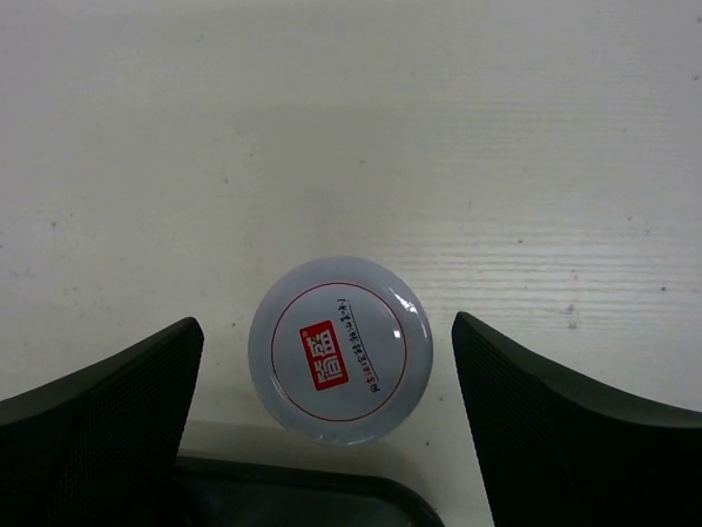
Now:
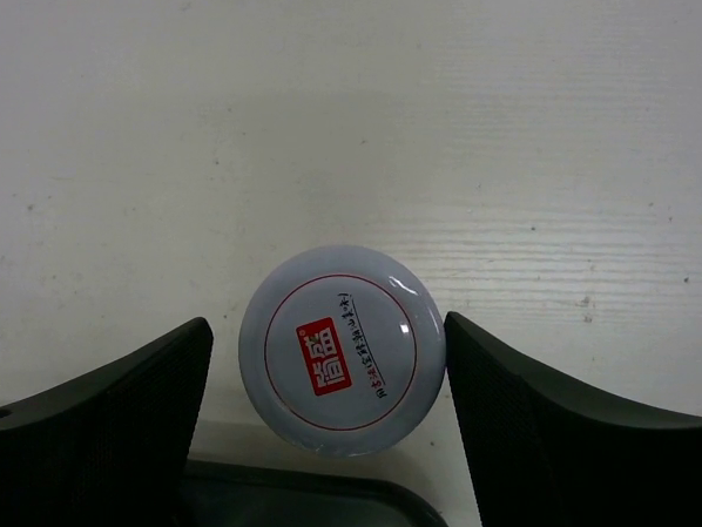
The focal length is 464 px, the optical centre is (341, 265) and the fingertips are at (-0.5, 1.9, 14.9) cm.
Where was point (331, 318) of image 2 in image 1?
[331, 321]
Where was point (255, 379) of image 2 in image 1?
[262, 375]
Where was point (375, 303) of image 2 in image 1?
[370, 308]
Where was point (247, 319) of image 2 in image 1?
[255, 325]
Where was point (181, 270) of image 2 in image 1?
[192, 281]
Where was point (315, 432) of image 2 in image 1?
[316, 423]
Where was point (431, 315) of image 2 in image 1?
[420, 321]
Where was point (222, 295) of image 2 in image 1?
[231, 304]
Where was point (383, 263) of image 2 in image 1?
[378, 273]
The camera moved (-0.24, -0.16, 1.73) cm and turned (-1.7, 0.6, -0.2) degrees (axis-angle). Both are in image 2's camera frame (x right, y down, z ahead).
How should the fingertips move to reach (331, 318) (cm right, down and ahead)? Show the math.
Match in image 1: (331, 321)
Lens distortion: small
Corrected for the turn = (331, 321) rotated by (1.7, -0.6, 0.2) degrees = (326, 307)
Shift in y = 307 − 318 = -11 px
Pixels from centre = 307 − 265 = 42 px
Depth = (focal length × move down − pixels from centre × move ahead) / shift = (464 × (-0.16) − 42 × 1.73) / (-11) = (-74.24 − 72.66) / (-11) = -146.9 / (-11) = 13.4 cm
Right of the camera = (x − centre x) × depth / focal length = (331 − 341) × 13.4 / 464 = -0.3 cm
Down from the camera = (y − centre y) × depth / focal length = (318 − 265) × 13.4 / 464 = 1.5 cm
From the fingertips = (right, down, depth) − fingertips = (-0.3, 1.5, 13.4) − (-0.5, 1.9, 14.9) = (0.2, -0.4, -1.5) cm
Between the fingers? maybe
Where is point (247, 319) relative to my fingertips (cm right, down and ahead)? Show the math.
Match in image 1: (255, 325)
Lens distortion: small, but there's too little parallax to triangulate reliably
Depth ≈ 13.9 cm
Right of the camera = (x − centre x) × depth / focal length = (247 − 341) × 13.9 / 464 = -2.8 cm
Down from the camera = (y − centre y) × depth / focal length = (319 − 265) × 13.9 / 464 = 1.6 cm
From the fingertips = (right, down, depth) − fingertips = (-2.8, 1.6, 13.9) − (-0.5, 1.9, 14.9) = (-2.3, -0.3, -1.0) cm
Between the fingers? maybe
